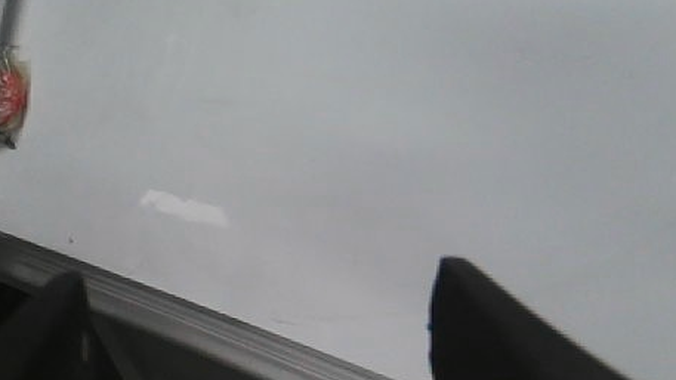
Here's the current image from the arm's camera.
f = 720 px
How far laterally do the gripper fingers have to travel to be aligned with the whiteboard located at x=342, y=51, in cm? right 3.5 centimeters
After a 10 centimeters push forward along its pointing axis, is the end effector still shy of the whiteboard? yes
